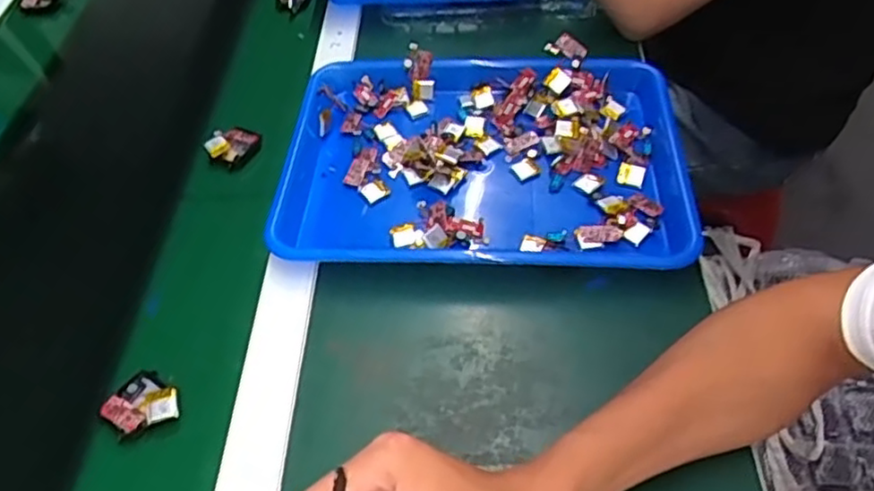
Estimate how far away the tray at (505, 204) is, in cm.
60.4
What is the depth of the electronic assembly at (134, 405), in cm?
47.5
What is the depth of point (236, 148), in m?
0.640
